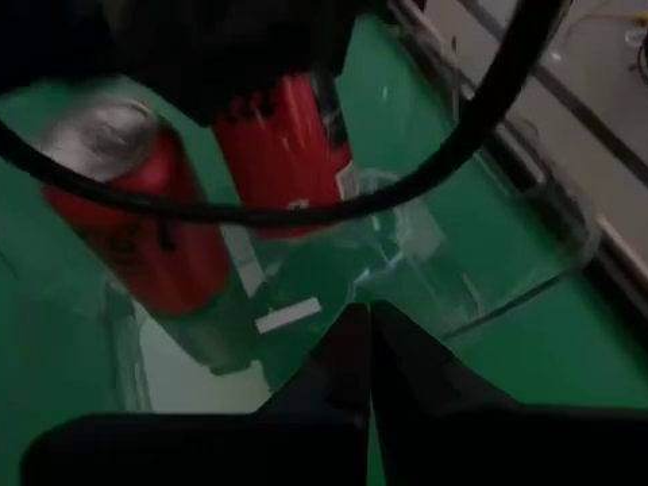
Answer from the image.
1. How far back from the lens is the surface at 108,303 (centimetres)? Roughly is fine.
Approx. 28 centimetres.
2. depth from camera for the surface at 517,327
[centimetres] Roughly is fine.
Approx. 26 centimetres.
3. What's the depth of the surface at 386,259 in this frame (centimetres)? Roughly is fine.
Approx. 29 centimetres.
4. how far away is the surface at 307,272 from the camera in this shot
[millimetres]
Approx. 287 millimetres.
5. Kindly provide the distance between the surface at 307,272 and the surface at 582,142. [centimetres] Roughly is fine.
Approx. 155 centimetres.
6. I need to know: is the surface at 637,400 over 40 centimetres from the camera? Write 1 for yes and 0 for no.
0
